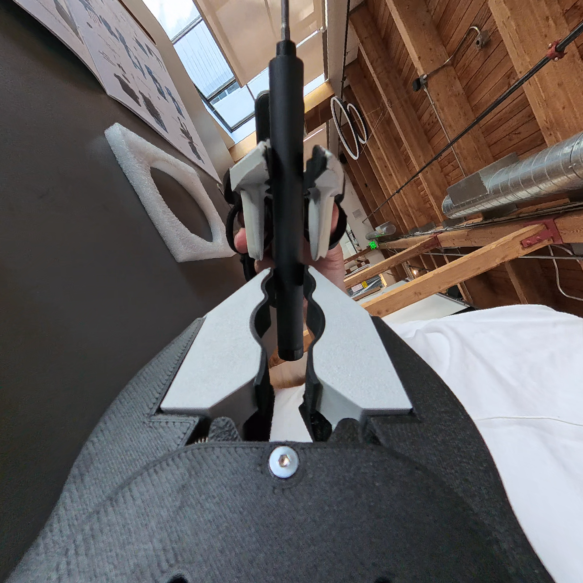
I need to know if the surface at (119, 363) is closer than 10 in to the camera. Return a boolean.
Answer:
true
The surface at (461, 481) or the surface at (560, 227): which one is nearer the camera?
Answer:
the surface at (461, 481)
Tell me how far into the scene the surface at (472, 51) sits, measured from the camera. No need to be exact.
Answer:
104 in
